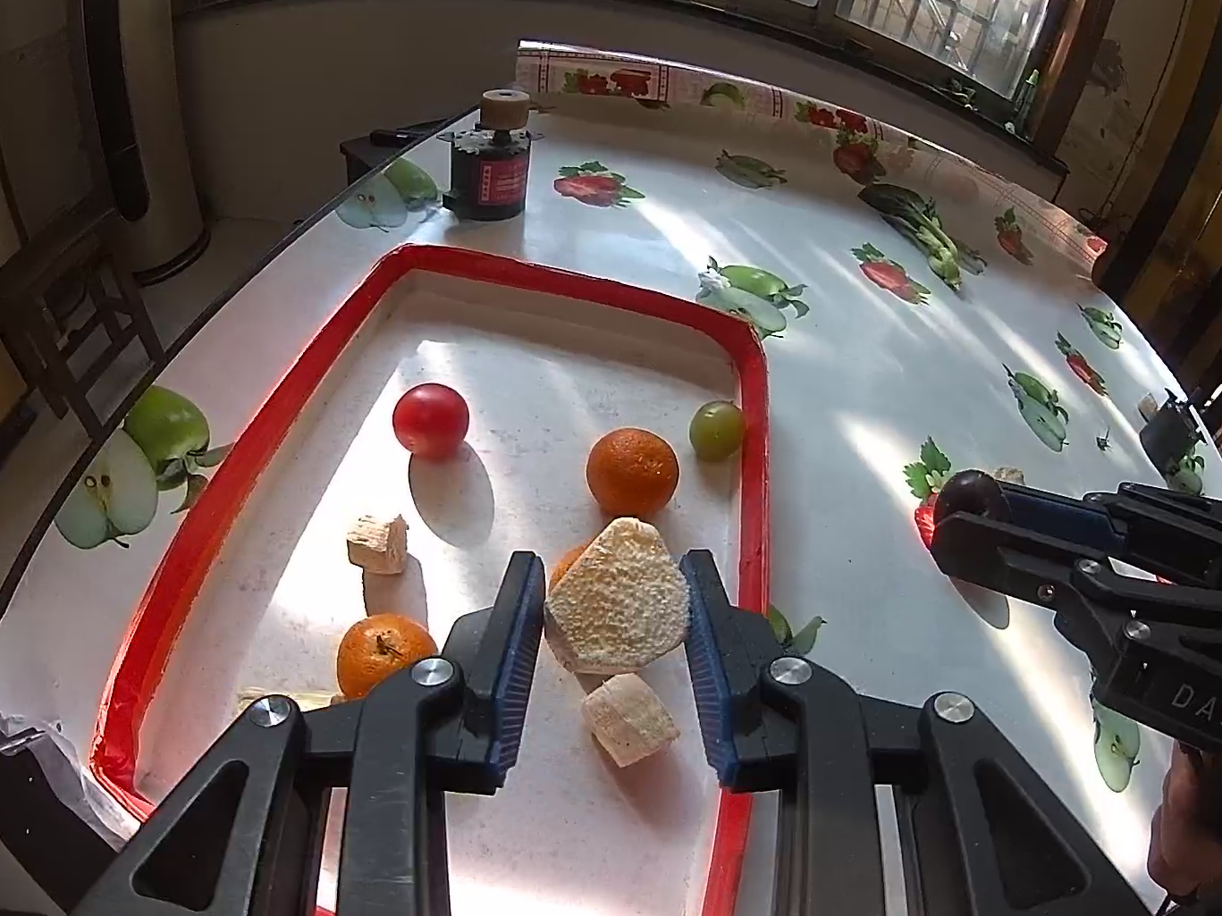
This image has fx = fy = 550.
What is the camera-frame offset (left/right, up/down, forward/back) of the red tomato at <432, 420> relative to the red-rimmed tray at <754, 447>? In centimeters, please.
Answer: Left: 13.6 centimeters; up: 1.2 centimeters; back: 2.5 centimeters
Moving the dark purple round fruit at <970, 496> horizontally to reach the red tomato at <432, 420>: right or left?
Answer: Left
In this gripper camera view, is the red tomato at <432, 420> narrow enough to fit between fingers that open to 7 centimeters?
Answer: Yes
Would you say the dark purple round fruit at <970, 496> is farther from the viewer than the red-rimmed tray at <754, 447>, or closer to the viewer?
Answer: Closer
